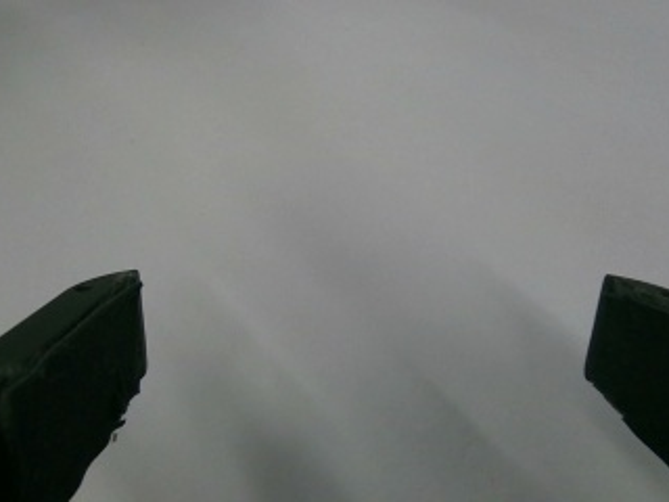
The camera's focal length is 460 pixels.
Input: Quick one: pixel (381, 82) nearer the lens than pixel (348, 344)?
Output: Nope.
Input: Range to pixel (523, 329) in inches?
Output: Its depth is about 5.5in.
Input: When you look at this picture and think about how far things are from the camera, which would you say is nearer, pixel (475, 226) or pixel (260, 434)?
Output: It's pixel (260, 434).
